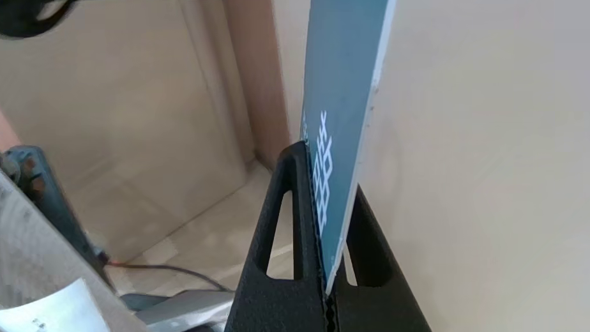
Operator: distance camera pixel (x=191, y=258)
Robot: 1031 millimeters
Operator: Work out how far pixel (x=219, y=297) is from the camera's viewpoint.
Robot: 727 millimeters
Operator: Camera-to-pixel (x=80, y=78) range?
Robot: 703 millimeters
